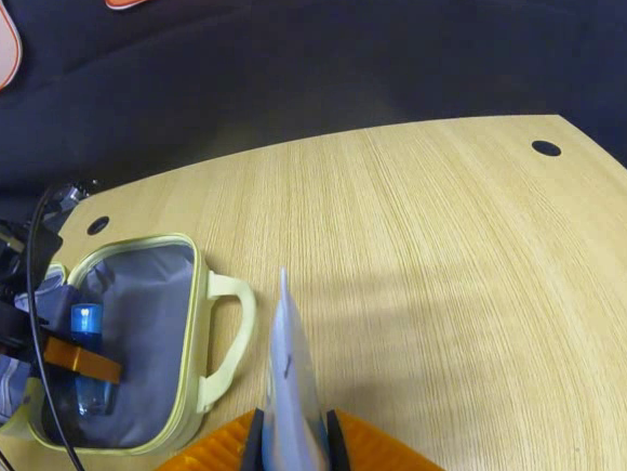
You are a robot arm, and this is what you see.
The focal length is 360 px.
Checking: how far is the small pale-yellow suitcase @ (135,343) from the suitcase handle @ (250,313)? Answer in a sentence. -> The distance is about 14.9cm.
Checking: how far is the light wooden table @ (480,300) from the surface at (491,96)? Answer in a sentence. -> The distance is about 45.0cm.
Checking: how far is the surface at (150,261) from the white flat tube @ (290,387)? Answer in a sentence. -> The distance is about 35.6cm.
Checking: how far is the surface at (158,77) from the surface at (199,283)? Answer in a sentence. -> The distance is about 39.5cm.
